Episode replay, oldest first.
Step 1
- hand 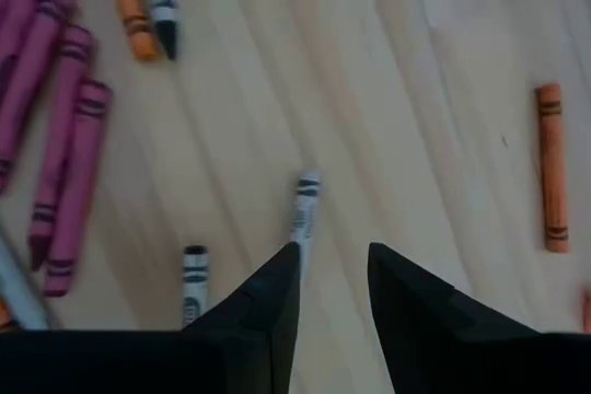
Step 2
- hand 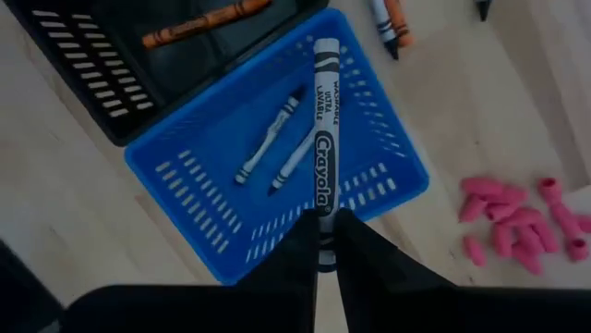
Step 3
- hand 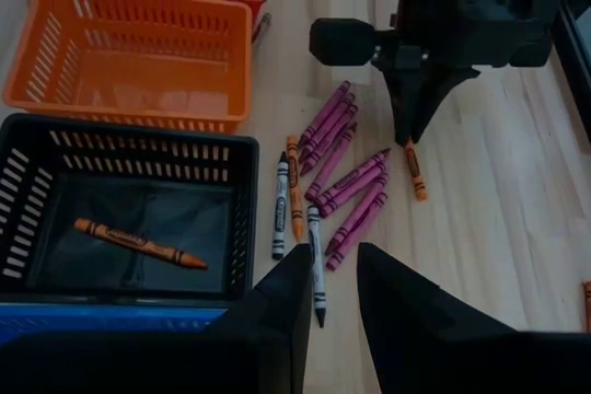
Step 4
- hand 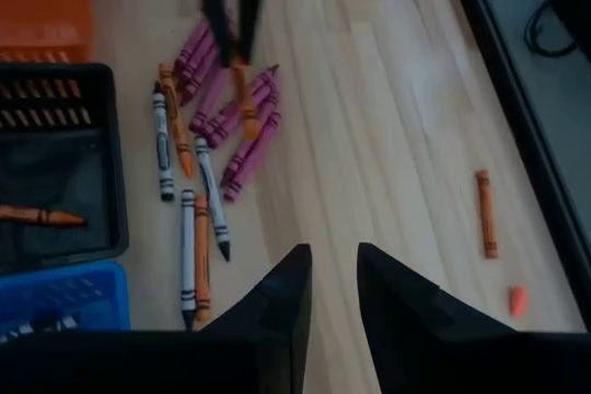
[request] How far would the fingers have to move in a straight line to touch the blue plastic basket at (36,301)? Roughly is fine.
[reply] 17 centimetres
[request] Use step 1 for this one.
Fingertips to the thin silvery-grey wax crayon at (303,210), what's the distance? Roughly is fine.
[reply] 5 centimetres
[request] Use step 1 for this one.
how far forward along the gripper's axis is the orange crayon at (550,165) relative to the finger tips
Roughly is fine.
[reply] 7 centimetres
